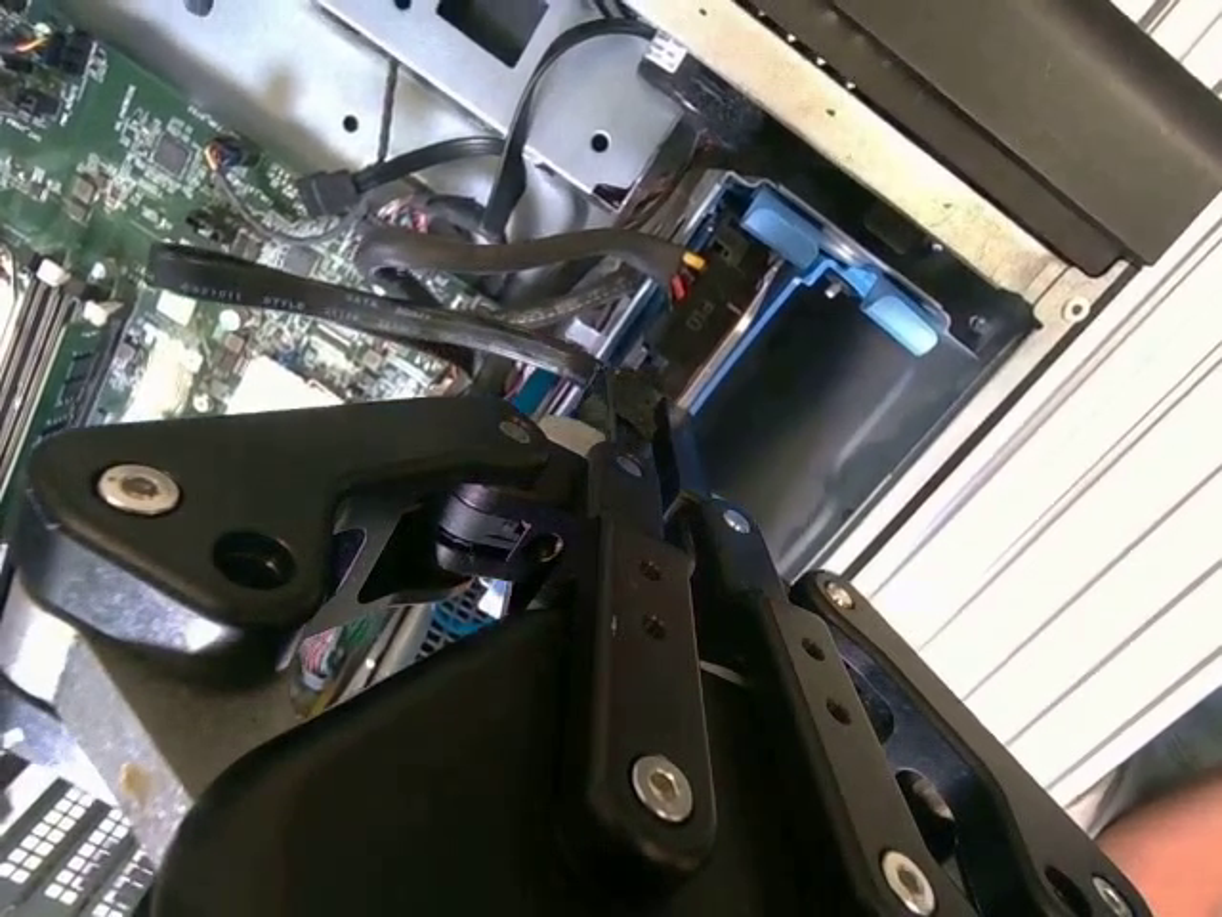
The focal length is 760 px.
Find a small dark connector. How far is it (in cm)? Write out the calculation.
Position in the image: (329, 191)
Endpoints: (301, 202), (356, 184)
Apparent span = sqrt((356 - 301)^2 + (202 - 184)^2) = 58 px
Real span: about 2.0 cm
Distance from the camera = focal length * real span / apparent span = 760 * 2.0 / 58 = 26.2 cm
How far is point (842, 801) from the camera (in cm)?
6.9
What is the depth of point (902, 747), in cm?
10.0
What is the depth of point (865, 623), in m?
0.111
